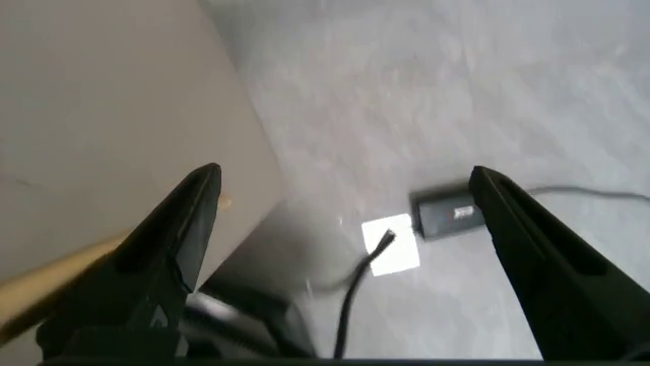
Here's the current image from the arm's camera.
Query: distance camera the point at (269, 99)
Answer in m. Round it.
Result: About 0.78 m.
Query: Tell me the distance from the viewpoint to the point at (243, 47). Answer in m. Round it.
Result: About 0.77 m.
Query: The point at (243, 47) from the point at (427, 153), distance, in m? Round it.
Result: About 0.50 m.
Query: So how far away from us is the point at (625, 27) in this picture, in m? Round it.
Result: About 0.78 m.
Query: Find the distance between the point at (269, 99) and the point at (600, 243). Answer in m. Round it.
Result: About 0.89 m.
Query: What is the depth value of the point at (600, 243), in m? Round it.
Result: About 0.83 m.
